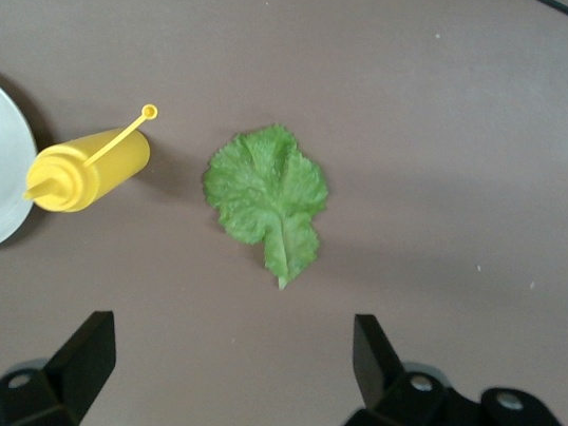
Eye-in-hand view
Prompt: If a vertical crop line were drawn between the leaf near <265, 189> and the yellow bottle near <75, 172>, which side, left or right, should you keep to retain the leaf?
Response: right

Prompt: Would 'it's to the left of the leaf' be a correct hint for locating the yellow bottle near <75, 172> in this photo?
Response: yes

Prompt: Suppose you list the objects from nearest to farthest relative to the camera. Is the yellow bottle near <75, 172> listed earlier than the leaf?
Response: yes

Prompt: A rope from the camera is just long enough to reach the leaf. Would it reach the yellow bottle near <75, 172> too?
Response: yes

